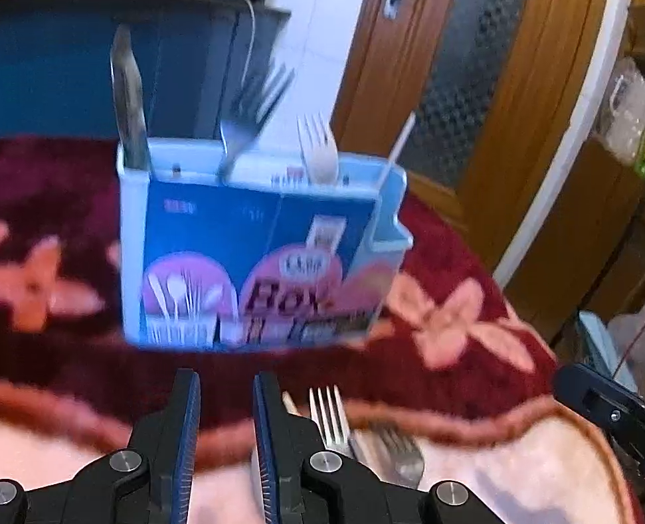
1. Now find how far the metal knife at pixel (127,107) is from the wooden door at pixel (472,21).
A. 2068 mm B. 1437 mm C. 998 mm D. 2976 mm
B.
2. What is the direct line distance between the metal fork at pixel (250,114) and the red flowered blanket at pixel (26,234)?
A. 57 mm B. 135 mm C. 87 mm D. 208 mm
D.
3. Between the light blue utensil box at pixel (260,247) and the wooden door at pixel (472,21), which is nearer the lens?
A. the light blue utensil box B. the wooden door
A.
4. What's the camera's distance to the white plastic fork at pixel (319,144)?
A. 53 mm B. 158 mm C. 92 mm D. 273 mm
D.
